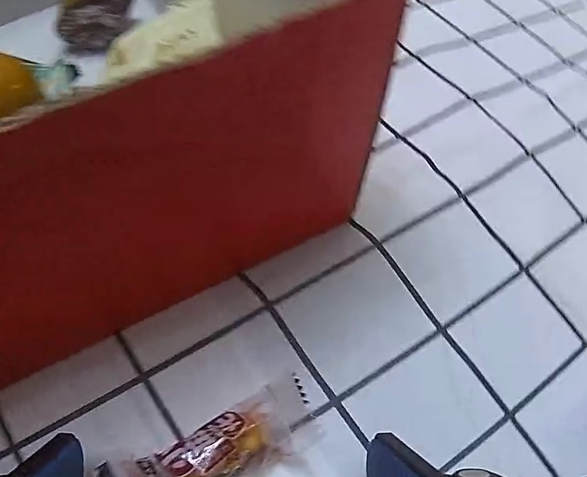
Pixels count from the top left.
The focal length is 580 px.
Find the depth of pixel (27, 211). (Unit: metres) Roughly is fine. Somewhere near 0.11 metres.
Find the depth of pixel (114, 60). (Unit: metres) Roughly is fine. Somewhere near 0.20 metres.
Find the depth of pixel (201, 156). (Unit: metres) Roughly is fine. Somewhere near 0.13 metres.
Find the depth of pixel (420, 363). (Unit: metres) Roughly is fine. Somewhere near 0.19 metres.
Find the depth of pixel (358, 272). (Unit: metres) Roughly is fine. Somewhere near 0.21 metres.
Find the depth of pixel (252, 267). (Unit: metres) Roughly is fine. Somewhere near 0.20 metres.
